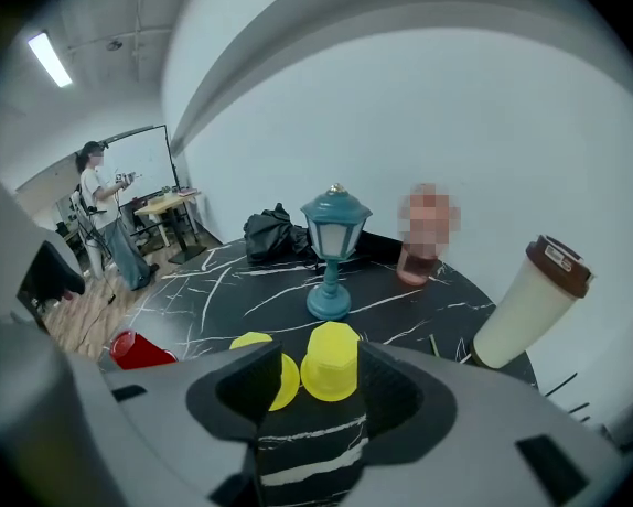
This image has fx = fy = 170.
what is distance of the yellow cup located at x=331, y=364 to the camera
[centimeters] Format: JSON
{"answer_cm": 12.4}
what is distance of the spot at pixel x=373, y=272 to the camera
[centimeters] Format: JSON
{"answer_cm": 34.9}
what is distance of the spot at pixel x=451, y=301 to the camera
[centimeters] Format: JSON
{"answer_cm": 26.3}
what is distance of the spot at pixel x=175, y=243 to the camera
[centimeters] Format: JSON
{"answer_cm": 215.4}
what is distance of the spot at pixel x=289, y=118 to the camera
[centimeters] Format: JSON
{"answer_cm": 54.9}
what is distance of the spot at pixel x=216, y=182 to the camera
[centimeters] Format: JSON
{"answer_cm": 130.0}
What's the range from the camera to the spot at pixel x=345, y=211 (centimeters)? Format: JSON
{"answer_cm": 16.7}
